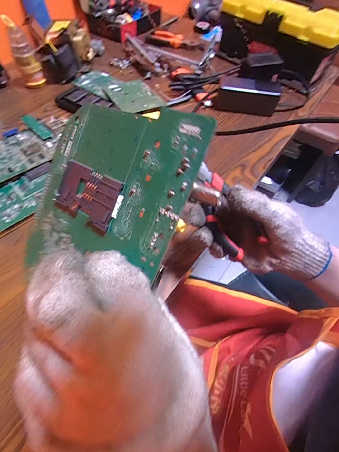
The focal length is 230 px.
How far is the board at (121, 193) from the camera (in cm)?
14.7
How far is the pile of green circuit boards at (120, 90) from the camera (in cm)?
56.1
